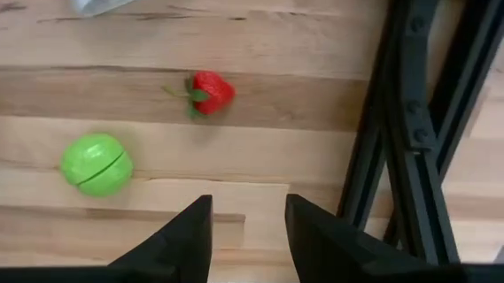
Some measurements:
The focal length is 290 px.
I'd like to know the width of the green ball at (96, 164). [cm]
4.6 cm

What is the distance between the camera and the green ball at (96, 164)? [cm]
21.2 cm

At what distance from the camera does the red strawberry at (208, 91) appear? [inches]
7.8 in

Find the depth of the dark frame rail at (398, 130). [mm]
188 mm

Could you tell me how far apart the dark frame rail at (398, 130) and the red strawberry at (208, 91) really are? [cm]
12.9 cm

